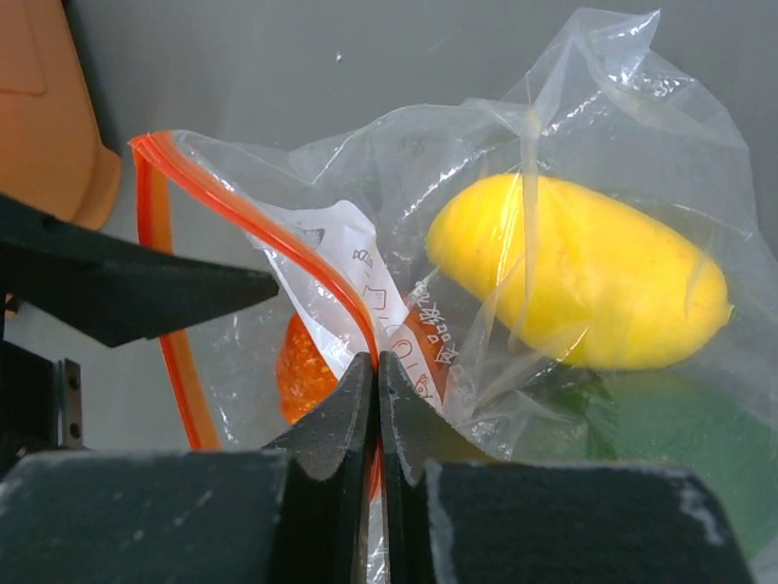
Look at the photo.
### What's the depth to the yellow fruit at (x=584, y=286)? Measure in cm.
17cm

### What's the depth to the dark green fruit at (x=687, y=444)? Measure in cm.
19cm

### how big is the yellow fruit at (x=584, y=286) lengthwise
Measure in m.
0.11m

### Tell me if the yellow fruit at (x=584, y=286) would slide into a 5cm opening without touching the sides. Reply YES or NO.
NO

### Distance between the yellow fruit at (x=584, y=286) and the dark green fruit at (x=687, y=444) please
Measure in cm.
8cm

